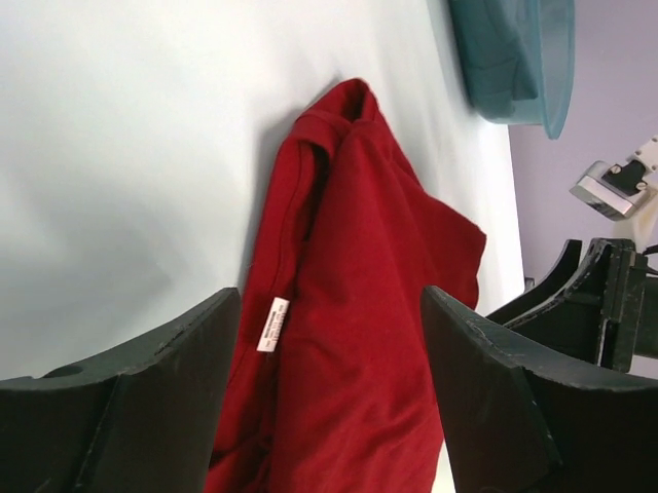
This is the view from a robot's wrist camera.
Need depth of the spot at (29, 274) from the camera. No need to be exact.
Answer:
0.12 meters
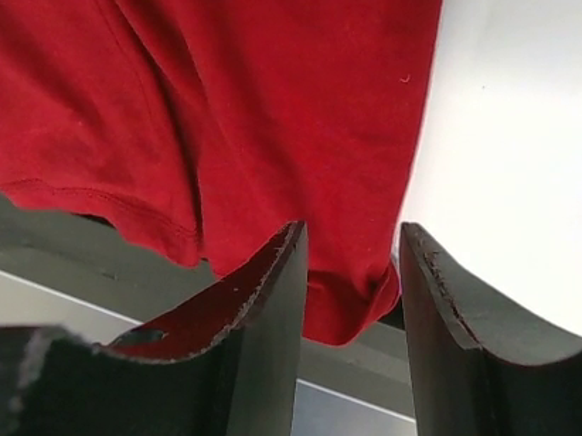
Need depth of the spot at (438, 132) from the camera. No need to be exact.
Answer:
0.23 meters
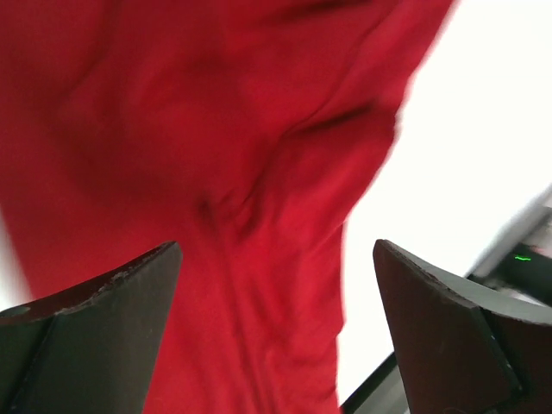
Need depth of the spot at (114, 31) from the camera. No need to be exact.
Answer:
0.13 meters
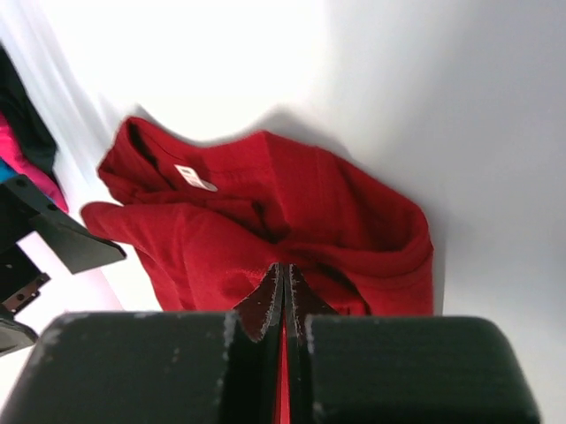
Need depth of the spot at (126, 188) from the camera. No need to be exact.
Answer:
0.28 meters
